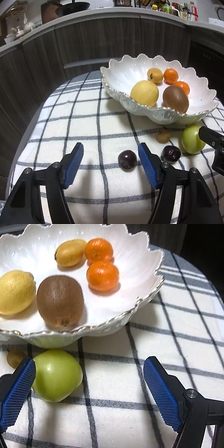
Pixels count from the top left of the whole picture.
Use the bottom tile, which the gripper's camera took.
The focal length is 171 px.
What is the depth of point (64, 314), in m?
0.176
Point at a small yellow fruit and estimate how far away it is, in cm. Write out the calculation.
Location: (69, 252)
Endpoints: (56, 249), (83, 256)
Apparent size = √((83 - 56)² + (256 - 249)²) = 28 px
Physical size ≈ 4.6 cm
Distance from the camera = focal length · physical size / apparent size = 171 · 4.6 / 28 = 28.1 cm
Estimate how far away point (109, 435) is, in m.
0.126
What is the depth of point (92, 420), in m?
0.137
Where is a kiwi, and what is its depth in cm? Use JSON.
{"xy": [59, 301], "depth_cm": 17.5}
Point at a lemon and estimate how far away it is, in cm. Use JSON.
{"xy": [13, 292], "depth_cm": 18.7}
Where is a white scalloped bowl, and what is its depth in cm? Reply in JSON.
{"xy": [114, 327], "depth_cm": 14.4}
